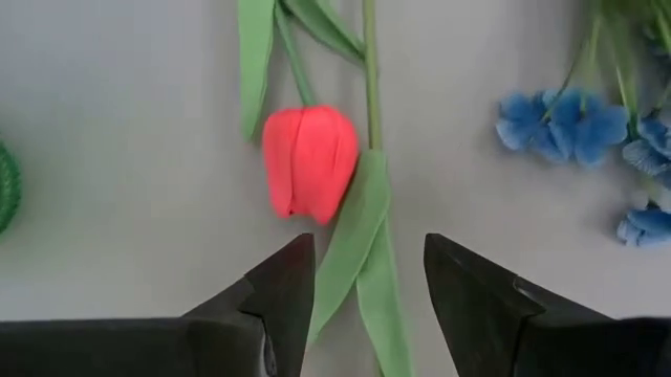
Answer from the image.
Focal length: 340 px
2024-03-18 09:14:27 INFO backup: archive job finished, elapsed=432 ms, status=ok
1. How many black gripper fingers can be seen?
Two
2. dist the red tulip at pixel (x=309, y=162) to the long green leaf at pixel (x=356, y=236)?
1.4 in
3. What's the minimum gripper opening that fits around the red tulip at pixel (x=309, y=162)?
1.3 in
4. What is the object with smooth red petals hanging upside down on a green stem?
An artificial tulip
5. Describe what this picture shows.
A black two-fingered gripper is over a pale surface with a red artificial tulip in the middle, blue flowers on the right, and part of a green object at the left edge.
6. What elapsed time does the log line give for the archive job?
432 ms
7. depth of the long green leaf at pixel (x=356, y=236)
5.4 in
